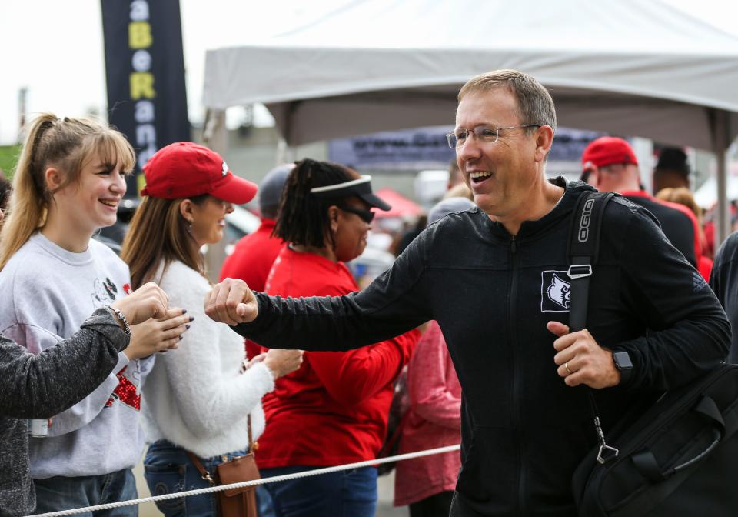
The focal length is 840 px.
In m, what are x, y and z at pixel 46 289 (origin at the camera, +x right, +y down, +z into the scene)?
(-0.85, 0.08, 2.22)

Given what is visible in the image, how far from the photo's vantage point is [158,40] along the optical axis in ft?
16.7

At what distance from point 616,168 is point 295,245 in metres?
2.51

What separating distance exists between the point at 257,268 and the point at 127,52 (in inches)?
79.7

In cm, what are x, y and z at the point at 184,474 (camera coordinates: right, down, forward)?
(-59, 69, 269)

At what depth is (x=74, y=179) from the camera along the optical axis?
2.36 meters

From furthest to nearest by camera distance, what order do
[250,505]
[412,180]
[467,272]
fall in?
[412,180], [250,505], [467,272]

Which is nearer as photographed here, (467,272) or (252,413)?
(467,272)

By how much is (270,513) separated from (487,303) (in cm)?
147

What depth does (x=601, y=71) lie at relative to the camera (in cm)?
500

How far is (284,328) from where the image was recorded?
7.30ft

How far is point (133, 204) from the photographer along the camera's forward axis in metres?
5.04

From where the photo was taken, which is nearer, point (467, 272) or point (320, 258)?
point (467, 272)

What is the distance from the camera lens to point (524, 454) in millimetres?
2021

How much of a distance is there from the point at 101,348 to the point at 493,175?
1.05 metres

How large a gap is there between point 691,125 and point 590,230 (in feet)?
18.9

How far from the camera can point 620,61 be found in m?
4.98

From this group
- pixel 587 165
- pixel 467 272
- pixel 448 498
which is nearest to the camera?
pixel 467 272

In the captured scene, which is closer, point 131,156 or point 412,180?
point 131,156

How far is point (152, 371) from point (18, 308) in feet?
2.13

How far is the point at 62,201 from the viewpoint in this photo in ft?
7.72

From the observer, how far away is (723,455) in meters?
1.95

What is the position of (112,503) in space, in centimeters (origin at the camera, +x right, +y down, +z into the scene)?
(-72, 69, 236)
